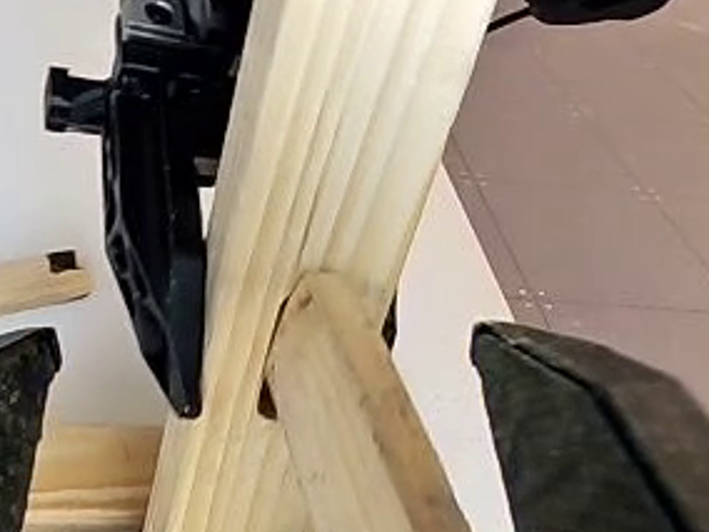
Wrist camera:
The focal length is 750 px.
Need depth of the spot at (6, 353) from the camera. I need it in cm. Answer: Around 8.3 centimeters.
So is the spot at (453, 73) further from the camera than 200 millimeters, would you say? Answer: No.
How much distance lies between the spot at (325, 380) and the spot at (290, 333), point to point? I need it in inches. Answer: Around 0.7 inches.
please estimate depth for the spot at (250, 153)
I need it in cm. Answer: Around 13.0 centimeters.
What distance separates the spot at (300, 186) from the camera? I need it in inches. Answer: Around 5.2 inches.
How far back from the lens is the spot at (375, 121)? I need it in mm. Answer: Around 131 millimeters.
